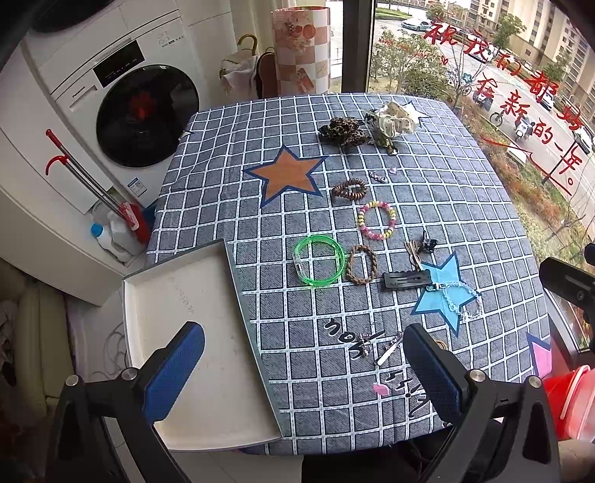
Is the spot at pixel (128, 261) out past 200cm from the camera? Answer: no
Is it the spot at pixel (323, 53) or the spot at pixel (387, 376) that's farther from the camera? Answer: the spot at pixel (323, 53)
What's the camera's distance to the spot at pixel (445, 241) (centimeters)? Answer: about 34.7cm
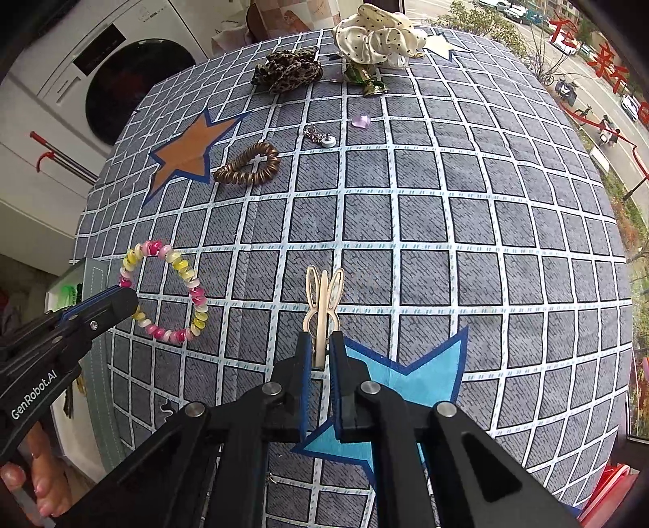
Is the spot at pixel (370, 294) out past 8cm from the camera? Answer: yes
Is it the spot at pixel (228, 249) or the spot at pixel (365, 302) that's farther from the camera? Answer: the spot at pixel (228, 249)
What's the camera's distance to the spot at pixel (507, 209) (centimeters)? Answer: about 14.7cm
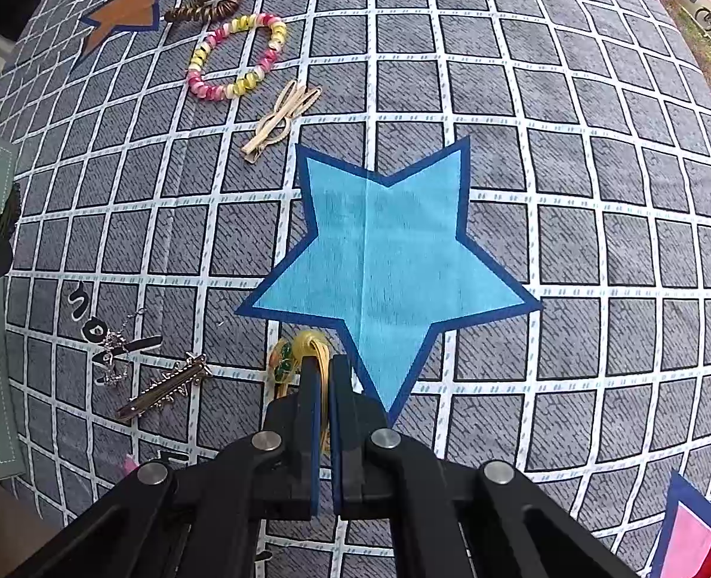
Is the spot at pixel (128, 453) out past 9cm from the camera? Answer: yes
Is it the spot at pixel (297, 470) or the spot at pixel (629, 318) that's farther from the camera? Answer: the spot at pixel (629, 318)
What's the camera's distance to the spot at pixel (51, 375) (centimeters)? Answer: about 17.7cm
